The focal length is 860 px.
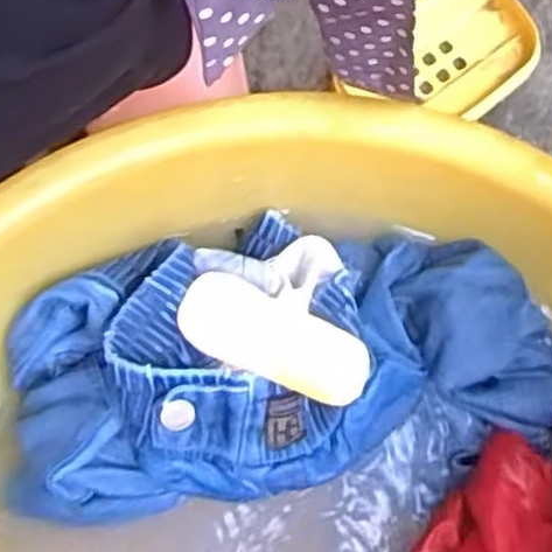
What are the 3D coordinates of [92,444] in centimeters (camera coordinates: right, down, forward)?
(-9.1, 8.3, 46.4)

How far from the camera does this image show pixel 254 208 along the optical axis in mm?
491

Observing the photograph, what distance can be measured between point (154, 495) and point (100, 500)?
1.11 inches

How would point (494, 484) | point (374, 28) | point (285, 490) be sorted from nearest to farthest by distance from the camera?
point (374, 28) < point (494, 484) < point (285, 490)

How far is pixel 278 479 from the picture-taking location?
1.532 feet

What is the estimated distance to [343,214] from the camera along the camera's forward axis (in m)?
0.491

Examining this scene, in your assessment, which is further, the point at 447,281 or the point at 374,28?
the point at 447,281

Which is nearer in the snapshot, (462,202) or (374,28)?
(374,28)

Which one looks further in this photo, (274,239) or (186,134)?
(274,239)

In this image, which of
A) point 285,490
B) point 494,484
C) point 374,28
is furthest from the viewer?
point 285,490

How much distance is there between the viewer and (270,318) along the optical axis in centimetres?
44.5

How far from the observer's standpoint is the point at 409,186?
45.9 cm

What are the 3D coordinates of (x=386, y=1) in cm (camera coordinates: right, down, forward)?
(3.7, -9.3, 28.2)

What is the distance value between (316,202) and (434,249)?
0.073 m

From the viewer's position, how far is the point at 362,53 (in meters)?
0.342

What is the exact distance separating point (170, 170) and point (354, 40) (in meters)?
0.154

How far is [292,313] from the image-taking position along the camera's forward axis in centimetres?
44.6

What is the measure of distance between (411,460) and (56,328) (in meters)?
0.201

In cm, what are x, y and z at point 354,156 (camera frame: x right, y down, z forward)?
(4.1, -6.3, 45.0)

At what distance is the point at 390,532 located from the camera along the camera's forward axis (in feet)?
1.548

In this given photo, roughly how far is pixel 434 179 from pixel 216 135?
11.7cm

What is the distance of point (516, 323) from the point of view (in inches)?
17.32

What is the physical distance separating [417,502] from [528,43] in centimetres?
31.8
